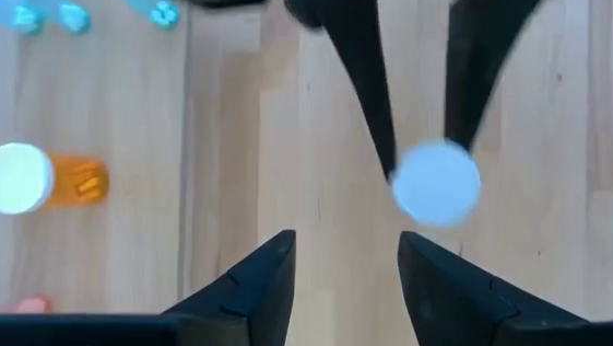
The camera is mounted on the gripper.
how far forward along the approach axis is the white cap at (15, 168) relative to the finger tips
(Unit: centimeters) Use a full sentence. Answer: Measured along the approach axis, the fingertips are short of the white cap at (15, 168) by 12.2 cm.
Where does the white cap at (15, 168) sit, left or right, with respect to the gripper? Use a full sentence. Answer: Horizontally, the white cap at (15, 168) is offset from the gripper to the left.
